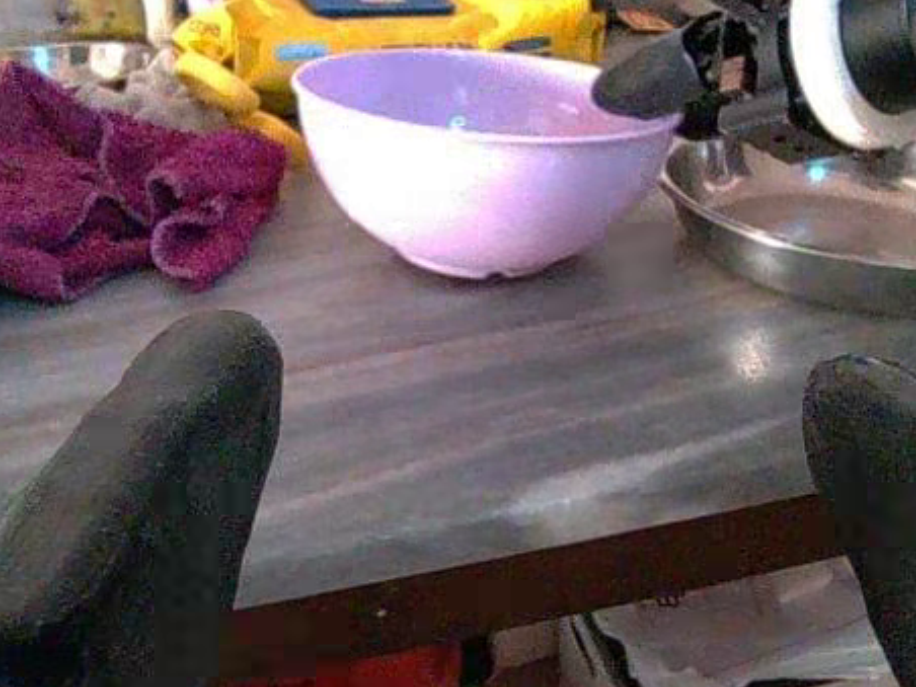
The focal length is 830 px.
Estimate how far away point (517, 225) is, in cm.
27.0
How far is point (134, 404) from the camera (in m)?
0.074
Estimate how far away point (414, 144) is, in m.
0.251
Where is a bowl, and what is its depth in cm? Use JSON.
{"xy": [481, 163], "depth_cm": 25.0}
